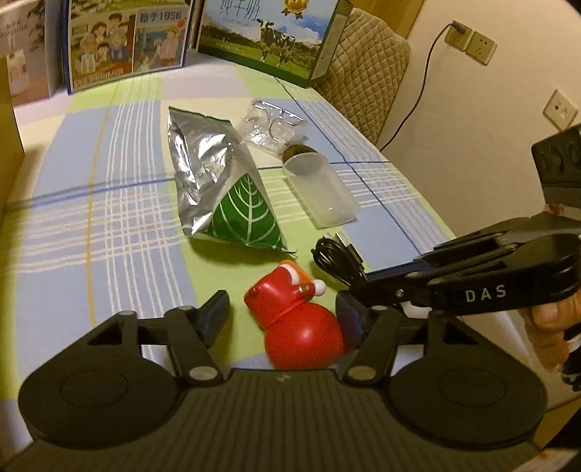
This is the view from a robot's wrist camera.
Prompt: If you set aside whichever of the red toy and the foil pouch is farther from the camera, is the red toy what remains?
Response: Yes

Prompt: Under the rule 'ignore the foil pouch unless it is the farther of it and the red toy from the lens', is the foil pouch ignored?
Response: No

